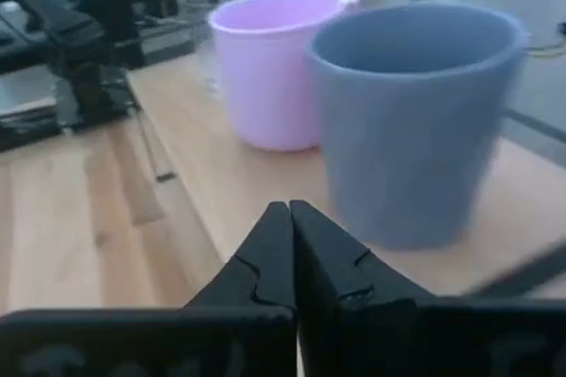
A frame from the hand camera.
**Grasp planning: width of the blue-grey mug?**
approximately 7.0 cm

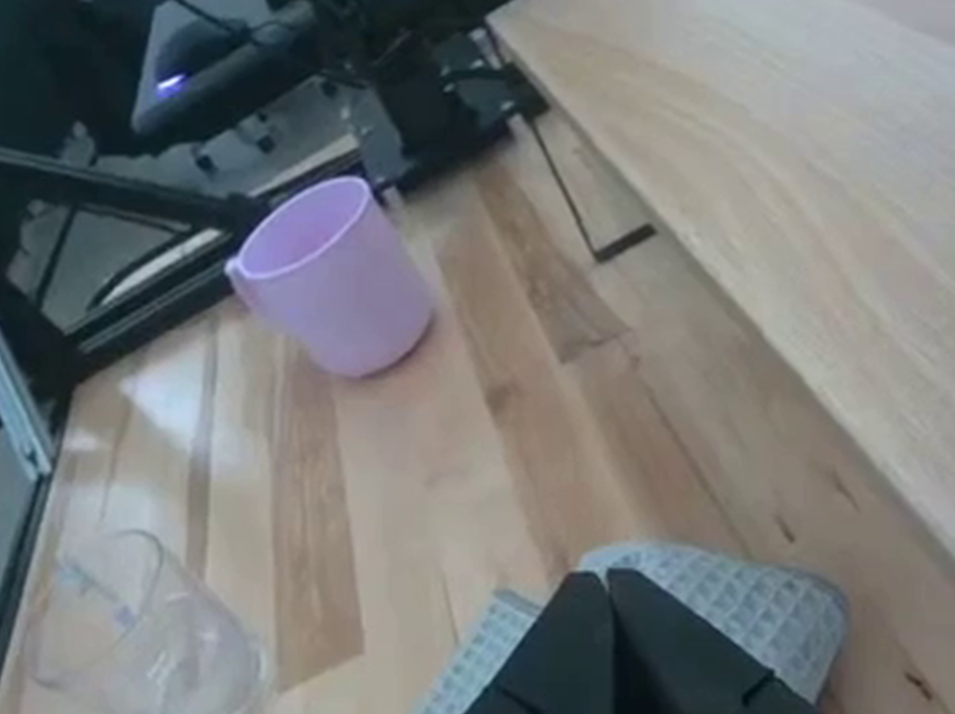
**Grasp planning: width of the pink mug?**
approximately 8.8 cm

